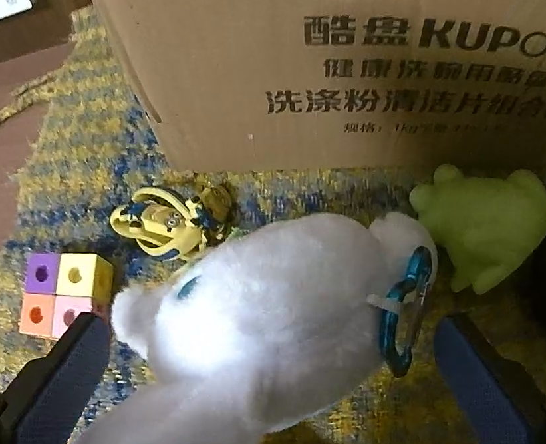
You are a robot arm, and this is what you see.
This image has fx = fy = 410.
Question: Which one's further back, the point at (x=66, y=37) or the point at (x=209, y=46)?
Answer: The point at (x=66, y=37).

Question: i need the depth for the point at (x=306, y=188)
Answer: 0.206 m.

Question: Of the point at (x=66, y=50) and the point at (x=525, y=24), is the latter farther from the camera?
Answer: Nope.

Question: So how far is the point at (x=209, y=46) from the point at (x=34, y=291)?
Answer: 0.151 m.

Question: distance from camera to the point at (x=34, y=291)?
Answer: 0.184 m.

